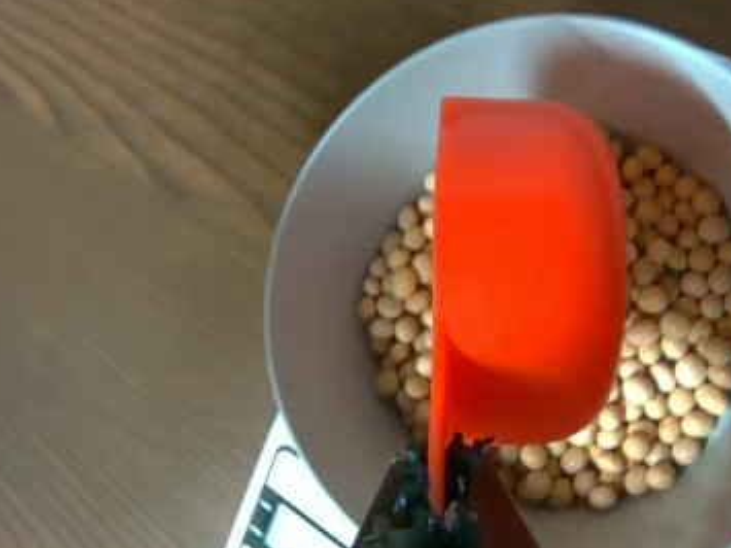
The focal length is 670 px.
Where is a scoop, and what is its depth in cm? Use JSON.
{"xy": [526, 196], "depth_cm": 9.6}
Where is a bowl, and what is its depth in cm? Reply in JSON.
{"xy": [600, 62], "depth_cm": 14.4}
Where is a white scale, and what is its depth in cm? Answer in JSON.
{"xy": [293, 530], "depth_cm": 22.3}
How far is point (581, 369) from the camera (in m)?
0.098
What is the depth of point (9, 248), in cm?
32.8
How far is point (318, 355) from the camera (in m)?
0.167
